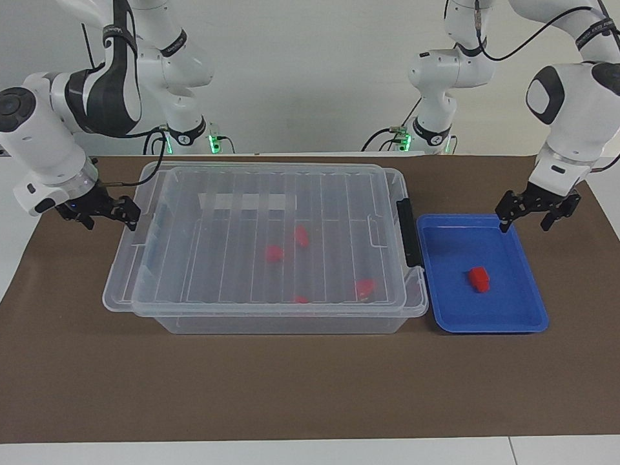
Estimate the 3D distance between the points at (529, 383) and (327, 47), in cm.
138.0
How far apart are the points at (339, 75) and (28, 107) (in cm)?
137.8
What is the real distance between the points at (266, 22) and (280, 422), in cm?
139.2
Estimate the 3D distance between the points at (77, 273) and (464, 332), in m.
0.946
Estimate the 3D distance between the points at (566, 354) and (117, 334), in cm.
101.8
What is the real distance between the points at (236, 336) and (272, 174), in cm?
39.0
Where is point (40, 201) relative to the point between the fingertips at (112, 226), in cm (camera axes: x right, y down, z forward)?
-1.4, -3.8, -20.7
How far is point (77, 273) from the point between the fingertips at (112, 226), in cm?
23.9
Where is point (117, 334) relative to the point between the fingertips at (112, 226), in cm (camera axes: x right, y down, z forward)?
-1.3, 24.6, 4.9
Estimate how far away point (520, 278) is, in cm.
99.1
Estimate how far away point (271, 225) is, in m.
0.874
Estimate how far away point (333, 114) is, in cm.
189.1
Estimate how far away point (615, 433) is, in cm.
80.5
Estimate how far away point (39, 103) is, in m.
0.562
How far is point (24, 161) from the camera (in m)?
0.587
